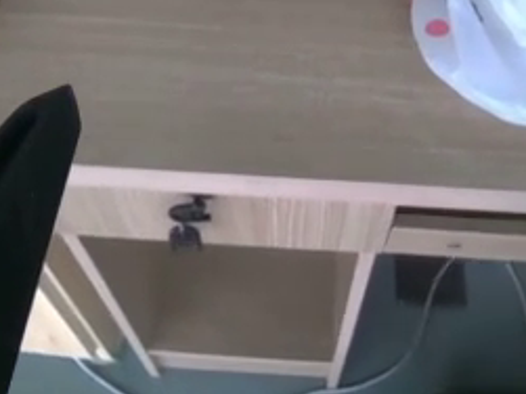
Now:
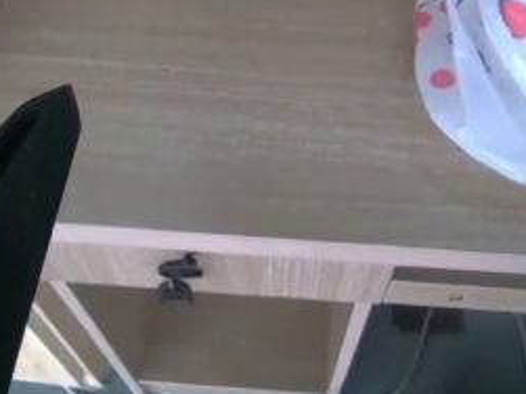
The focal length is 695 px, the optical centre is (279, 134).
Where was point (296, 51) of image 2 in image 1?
[298, 9]
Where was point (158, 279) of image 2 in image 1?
[168, 227]
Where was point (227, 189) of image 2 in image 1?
[234, 134]
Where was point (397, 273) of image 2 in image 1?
[397, 216]
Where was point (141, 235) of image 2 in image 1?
[151, 177]
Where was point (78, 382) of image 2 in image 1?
[91, 355]
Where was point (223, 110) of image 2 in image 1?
[229, 63]
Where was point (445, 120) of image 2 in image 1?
[439, 64]
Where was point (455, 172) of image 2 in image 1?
[451, 118]
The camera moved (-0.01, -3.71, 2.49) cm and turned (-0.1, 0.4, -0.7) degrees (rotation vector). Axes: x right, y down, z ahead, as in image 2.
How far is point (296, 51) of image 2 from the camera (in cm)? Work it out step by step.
Same point in image 1: (298, 9)
Lens distortion: small
With the camera's turn undone = (298, 9) rotated by (0.1, -0.4, 0.7) degrees = (295, 8)
Disparity in y = 8 - 51 = -43 px
Pixels from centre = 8 - 134 = -126 px
Depth = (focal length * move down - pixels from centre * move ahead) / disparity = (695 * (-3.71) - (-126) * 2.49) / (-43) = (-2578.45 - (-313.74)) / (-43) = -2264.71 / (-43) = 52.7 cm
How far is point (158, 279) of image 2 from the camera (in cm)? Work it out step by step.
Same point in image 1: (168, 227)
Lens distortion: small
With the camera's turn undone = (168, 227) rotated by (0.1, -0.4, 0.7) degrees = (162, 224)
Disparity in y = 224 - 279 = -55 px
Pixels from centre = 224 - 134 = 90 px
Depth = (focal length * move down - pixels from centre * move ahead) / disparity = (695 * (-3.71) - 90 * 2.49) / (-55) = (-2578.45 - 224.1) / (-55) = -2802.55 / (-55) = 51.0 cm
